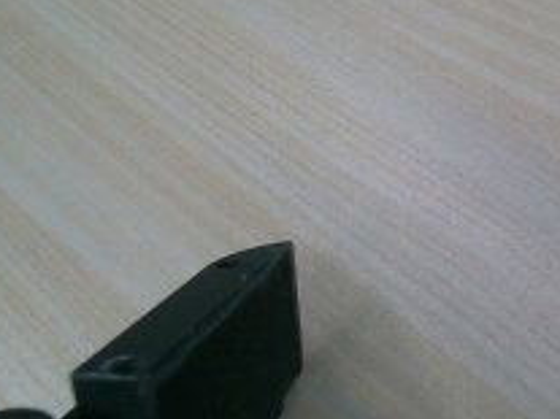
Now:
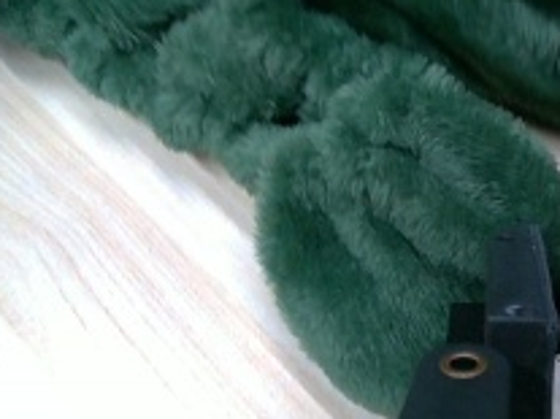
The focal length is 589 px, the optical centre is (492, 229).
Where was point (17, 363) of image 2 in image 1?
out of view
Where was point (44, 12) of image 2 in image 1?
out of view
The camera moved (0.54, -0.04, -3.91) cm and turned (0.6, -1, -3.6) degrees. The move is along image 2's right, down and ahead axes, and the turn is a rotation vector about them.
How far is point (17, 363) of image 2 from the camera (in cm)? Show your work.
Match in image 1: out of view, so can't triangulate
Depth: about 13.6 cm
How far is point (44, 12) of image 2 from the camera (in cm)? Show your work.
Match in image 1: out of view, so can't triangulate
Depth: about 16.0 cm
